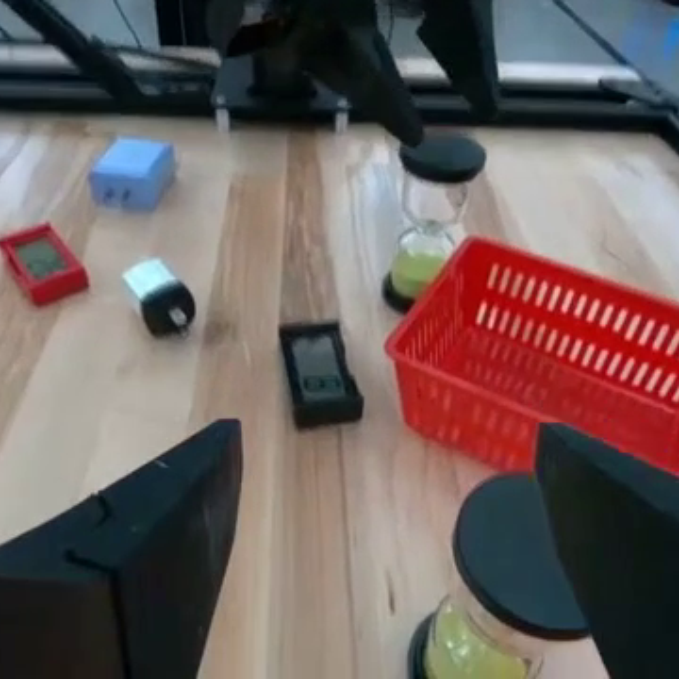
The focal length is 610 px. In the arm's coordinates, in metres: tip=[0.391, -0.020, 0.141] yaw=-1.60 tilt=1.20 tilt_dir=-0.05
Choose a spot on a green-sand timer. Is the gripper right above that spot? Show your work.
Green-sand timer: pixel (506, 589)
Going straight down, the gripper lands: below the image
Error right in the image ≈ 0.035 m
Error up in the image ≈ 0.003 m
Image right, in the arm's axes = (cos(yaw), sin(yaw)) = (cos(-1.60), sin(-1.60)) = (-0.029, -1.000)
Image up, in the arm's axes = (-sin(yaw), cos(yaw)) = (1.000, -0.029)
Move = error right × image right + error up × image up = 0.035 × (-0.029, -1.000) + 0.003 × (1.000, -0.029) = (0.002, -0.035) m
Goal = tip + move = (0.391, -0.020) + (0.002, -0.035) = (0.393, -0.055) m
Length of the move = √(0.002² + (-0.035)²) = 0.035 m
Lined up (within 0.02 m)? 0.035 ≥ 0.02, so no
